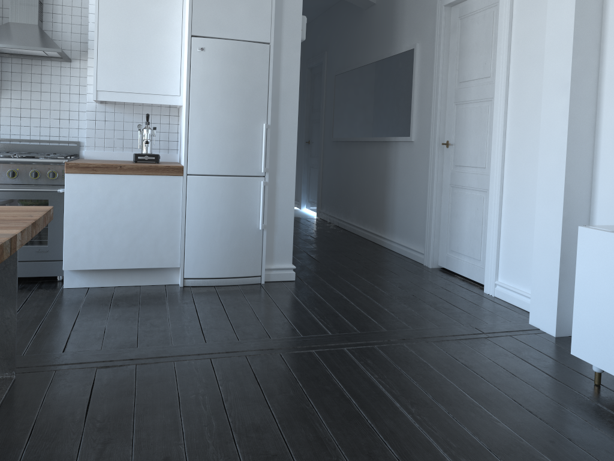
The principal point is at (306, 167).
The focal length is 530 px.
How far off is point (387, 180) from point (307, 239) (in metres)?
1.13

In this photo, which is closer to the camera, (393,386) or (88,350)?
(393,386)

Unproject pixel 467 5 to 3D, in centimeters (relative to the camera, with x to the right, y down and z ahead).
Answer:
(136, -138, 448)

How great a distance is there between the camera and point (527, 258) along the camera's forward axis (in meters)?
3.61

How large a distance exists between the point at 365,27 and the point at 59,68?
359 centimetres

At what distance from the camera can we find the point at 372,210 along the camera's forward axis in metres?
6.10

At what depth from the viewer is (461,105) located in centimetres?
453

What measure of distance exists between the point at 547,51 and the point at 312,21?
5.77 m

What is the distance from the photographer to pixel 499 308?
3.63 m

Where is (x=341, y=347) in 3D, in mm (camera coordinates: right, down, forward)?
(182, 949, 2782)

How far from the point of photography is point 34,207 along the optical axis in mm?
2464

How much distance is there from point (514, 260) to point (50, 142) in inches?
146

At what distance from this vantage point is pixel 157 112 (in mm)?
4399

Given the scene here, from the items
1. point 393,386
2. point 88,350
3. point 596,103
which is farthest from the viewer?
point 596,103

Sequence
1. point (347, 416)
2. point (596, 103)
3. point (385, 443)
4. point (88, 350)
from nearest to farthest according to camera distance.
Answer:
1. point (385, 443)
2. point (347, 416)
3. point (88, 350)
4. point (596, 103)

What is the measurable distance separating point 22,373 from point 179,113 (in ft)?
8.28

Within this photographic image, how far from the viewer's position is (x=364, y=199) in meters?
6.33

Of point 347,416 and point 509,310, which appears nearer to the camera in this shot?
point 347,416

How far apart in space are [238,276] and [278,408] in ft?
6.11

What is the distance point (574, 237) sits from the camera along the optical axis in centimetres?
309

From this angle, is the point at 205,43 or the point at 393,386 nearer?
the point at 393,386

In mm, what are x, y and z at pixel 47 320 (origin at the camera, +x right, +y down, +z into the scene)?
(-1481, 875, 3015)

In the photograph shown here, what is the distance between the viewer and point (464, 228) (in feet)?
14.5
